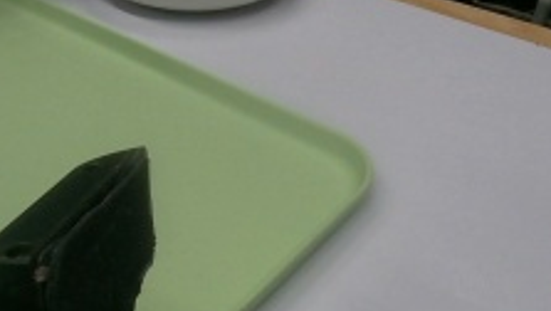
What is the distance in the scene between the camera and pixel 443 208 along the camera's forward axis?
0.848ft

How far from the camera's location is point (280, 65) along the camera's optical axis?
0.371 metres

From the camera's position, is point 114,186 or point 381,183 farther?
point 381,183

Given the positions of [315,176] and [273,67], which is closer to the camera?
[315,176]

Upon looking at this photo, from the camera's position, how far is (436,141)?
30.4cm

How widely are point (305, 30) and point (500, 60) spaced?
15.0 centimetres

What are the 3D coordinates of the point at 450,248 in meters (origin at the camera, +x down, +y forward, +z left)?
(0.042, 0.237, -0.079)

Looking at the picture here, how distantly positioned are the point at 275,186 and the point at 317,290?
6.3 centimetres

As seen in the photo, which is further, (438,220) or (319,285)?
(438,220)

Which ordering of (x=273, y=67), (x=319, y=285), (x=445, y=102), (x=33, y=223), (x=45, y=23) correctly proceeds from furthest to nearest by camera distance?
(x=45, y=23)
(x=273, y=67)
(x=445, y=102)
(x=319, y=285)
(x=33, y=223)

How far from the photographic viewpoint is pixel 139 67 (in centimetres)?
35.0

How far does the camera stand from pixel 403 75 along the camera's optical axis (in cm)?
36.6

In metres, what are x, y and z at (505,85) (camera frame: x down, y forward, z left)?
(-0.049, 0.361, -0.159)

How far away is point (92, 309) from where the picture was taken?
76 millimetres

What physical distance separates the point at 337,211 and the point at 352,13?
0.857 feet

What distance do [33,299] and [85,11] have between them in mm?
408

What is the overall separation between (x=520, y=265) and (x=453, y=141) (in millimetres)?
94

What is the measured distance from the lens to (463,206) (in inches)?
10.23

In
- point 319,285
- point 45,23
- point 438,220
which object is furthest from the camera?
point 45,23

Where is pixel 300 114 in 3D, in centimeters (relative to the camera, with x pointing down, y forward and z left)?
(-2.2, 29.5, -1.4)

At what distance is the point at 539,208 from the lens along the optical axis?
0.261m

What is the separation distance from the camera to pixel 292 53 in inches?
15.25

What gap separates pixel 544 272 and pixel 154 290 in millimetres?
166
